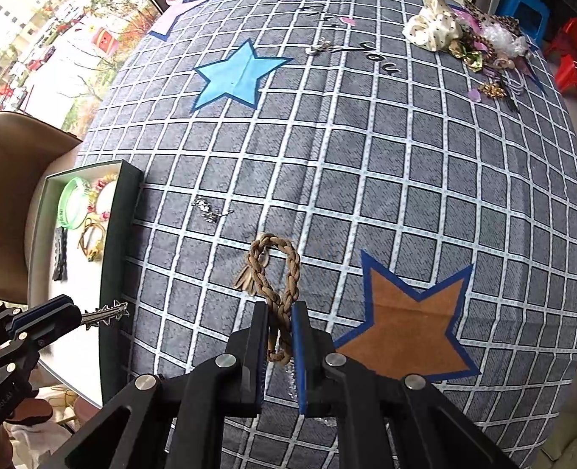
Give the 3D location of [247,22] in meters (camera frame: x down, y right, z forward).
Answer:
(-0.323, -0.057, 0.295)

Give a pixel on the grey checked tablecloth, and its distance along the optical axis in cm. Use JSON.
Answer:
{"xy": [370, 167], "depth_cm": 22.3}

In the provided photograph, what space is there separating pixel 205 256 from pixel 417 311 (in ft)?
0.637

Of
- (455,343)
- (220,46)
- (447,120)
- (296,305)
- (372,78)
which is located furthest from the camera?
(220,46)

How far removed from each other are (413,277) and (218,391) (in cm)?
18.5

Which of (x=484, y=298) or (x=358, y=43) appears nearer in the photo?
(x=484, y=298)

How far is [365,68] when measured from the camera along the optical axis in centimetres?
24.4

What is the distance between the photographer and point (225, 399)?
6.3 cm

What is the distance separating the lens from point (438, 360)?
0.180 m

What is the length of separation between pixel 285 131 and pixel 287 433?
28.9 cm

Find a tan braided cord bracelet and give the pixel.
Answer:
(274,271)

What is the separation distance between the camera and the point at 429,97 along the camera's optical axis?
22.4 cm

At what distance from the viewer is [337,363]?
75mm

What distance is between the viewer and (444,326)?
18.5cm

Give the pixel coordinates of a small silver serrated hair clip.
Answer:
(109,314)

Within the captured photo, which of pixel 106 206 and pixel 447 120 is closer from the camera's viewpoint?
pixel 447 120

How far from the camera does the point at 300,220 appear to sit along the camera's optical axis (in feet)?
0.729

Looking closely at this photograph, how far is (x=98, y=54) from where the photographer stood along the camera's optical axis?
76.4 centimetres

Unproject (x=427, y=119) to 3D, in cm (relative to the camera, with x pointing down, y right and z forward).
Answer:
(-11.7, 14.2, 21.9)

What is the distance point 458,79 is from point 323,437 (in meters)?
0.410
